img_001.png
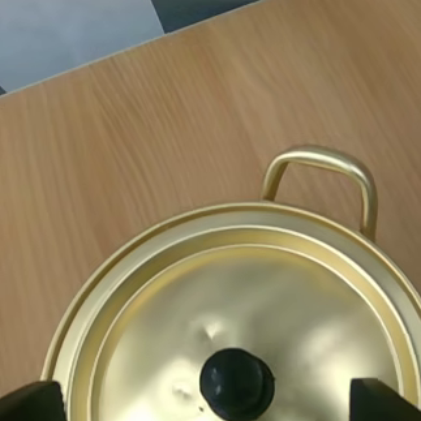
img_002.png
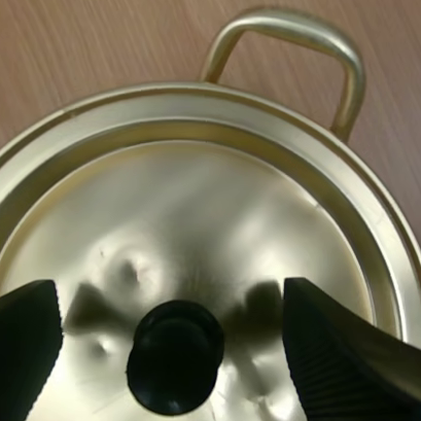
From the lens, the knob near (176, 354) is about 10.5 cm away.
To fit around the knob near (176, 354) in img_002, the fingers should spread 2.4 cm.
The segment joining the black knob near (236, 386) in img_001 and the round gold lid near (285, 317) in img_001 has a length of 4.8 cm.
